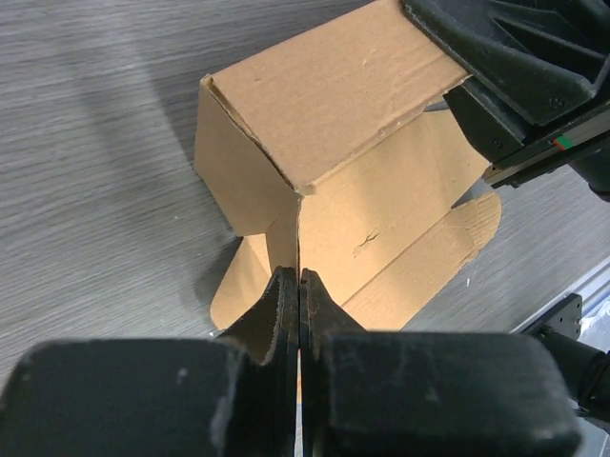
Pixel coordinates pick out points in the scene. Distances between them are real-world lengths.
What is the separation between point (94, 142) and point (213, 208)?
70 millimetres

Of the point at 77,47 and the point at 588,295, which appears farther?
the point at 588,295

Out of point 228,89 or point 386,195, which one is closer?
point 228,89

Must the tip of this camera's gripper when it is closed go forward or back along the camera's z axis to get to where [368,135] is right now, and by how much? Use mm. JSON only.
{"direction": "back", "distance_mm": 21}

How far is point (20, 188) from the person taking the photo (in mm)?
172

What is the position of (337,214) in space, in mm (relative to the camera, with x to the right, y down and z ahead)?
(23, -11, 268)

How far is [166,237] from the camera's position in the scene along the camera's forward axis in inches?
8.26

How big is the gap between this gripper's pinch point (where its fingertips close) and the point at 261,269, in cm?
9.6

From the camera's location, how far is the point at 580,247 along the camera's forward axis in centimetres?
47.1

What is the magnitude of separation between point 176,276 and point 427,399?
20.6cm

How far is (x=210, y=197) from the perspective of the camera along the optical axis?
0.715ft

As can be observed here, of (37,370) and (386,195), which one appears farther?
(386,195)

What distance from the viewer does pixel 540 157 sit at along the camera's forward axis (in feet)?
0.541

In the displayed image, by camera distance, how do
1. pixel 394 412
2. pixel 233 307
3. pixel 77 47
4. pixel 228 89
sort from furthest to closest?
pixel 233 307, pixel 77 47, pixel 228 89, pixel 394 412

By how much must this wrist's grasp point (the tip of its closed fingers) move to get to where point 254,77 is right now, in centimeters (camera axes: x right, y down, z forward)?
(-1.4, -7.0, -2.4)

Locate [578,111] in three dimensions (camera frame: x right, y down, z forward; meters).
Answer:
(0.102, -0.045, 0.139)

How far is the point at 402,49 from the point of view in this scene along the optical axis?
5.62 inches

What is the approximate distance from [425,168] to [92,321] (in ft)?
0.834

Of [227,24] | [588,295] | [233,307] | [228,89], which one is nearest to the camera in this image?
[228,89]

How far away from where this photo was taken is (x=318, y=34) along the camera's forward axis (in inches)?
5.35

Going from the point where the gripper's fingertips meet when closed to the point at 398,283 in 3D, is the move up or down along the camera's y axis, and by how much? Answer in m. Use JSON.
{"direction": "down", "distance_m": 0.026}

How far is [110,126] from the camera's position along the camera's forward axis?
0.606 feet

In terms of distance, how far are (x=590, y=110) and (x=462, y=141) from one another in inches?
7.34

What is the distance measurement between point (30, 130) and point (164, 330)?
0.407ft

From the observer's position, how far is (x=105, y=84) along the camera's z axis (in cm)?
18.0

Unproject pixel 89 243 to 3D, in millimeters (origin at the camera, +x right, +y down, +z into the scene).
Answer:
(-111, 7, 191)

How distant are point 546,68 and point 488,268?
0.916ft
